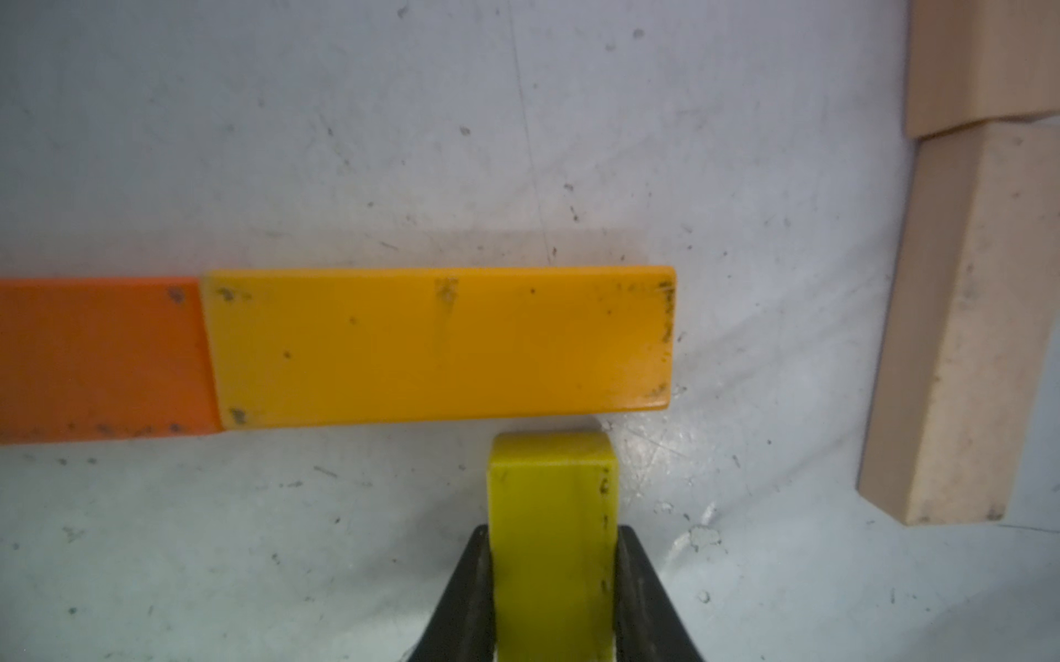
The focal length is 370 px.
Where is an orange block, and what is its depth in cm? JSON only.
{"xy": [105, 354], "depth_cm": 6.6}
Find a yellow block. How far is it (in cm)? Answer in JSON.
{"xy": [337, 346], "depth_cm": 7.1}
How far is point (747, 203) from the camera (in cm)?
8.6
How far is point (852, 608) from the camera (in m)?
0.111
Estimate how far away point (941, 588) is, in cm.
11.3
